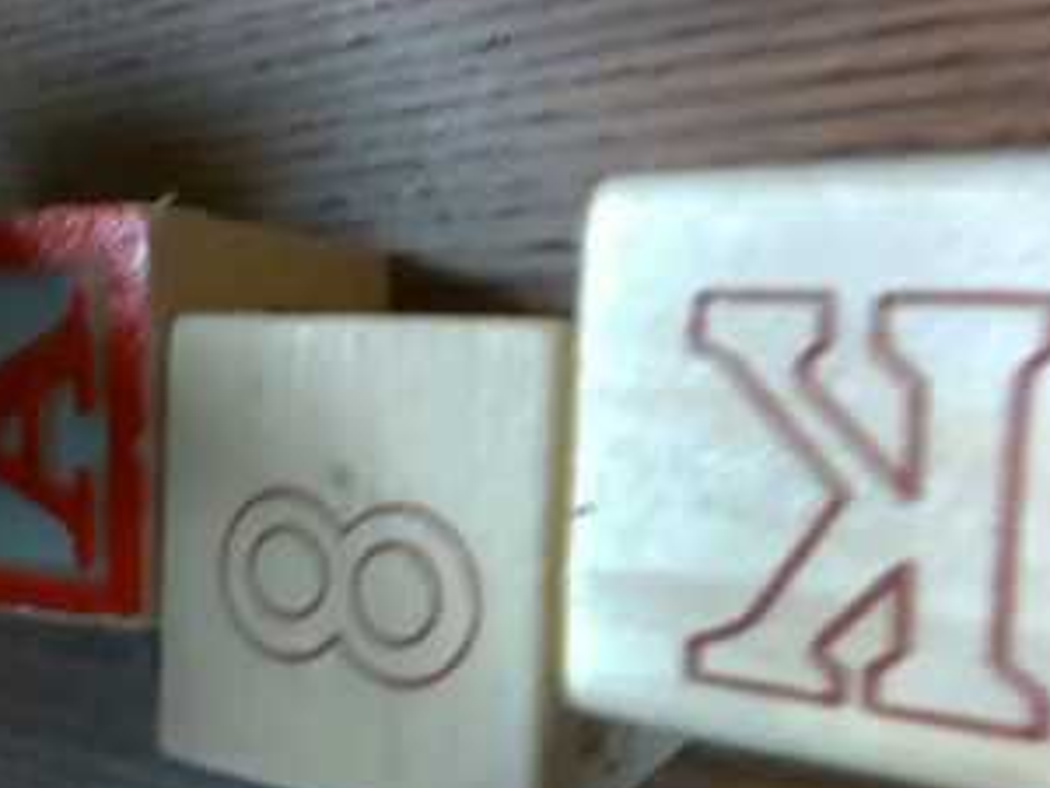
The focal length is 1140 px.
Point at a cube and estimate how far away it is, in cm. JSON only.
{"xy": [925, 355], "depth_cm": 5.1}
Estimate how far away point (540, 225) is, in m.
0.093
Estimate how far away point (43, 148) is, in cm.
12.4
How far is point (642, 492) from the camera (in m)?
0.058
